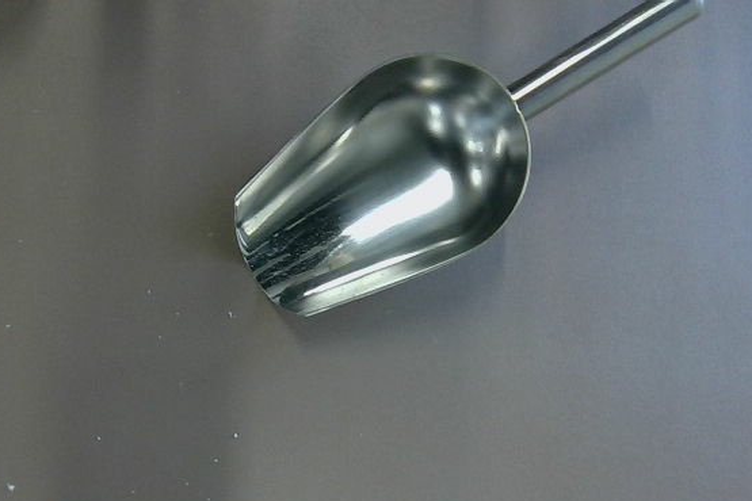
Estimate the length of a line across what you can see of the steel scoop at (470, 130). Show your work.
True size ≈ 8.2 cm
Edge pixels: (413, 56), (521, 195)
Size in the image = √((521 - 413)² + (195 - 56)²) = 176 px
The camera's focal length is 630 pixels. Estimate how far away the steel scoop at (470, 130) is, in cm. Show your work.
Distance from the camera = focal length × true size / size in the image = 630 × 8.2 / 176 = 29.4 cm
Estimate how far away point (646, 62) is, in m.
0.34
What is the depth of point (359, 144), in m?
0.30
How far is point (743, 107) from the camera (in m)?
0.34
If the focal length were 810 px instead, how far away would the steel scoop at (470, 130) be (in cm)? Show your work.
Distance from the camera = focal length × true size / size in the image = 810 × 8.2 / 176 = 37.7 cm
